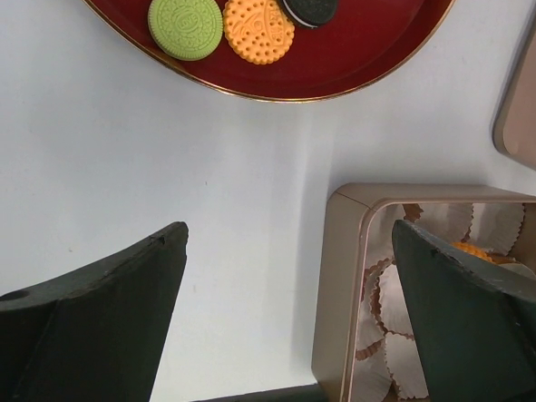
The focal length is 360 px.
### What sign is the plate at pixel (363, 48)'s horizontal offset from centre if rightward counts as positive, negative or positive?
positive

### If the image centre were the origin and the x-axis pointed left, would the plate at pixel (363, 48)'s x value be negative or positive?
negative

